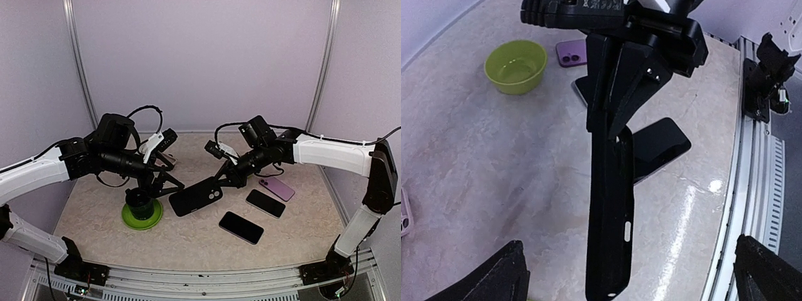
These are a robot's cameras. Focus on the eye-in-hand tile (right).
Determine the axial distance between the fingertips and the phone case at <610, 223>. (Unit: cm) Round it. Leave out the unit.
7
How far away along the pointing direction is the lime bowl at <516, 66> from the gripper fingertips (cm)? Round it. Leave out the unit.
37
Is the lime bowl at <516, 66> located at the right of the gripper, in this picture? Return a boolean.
false
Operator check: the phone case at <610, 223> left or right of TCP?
left
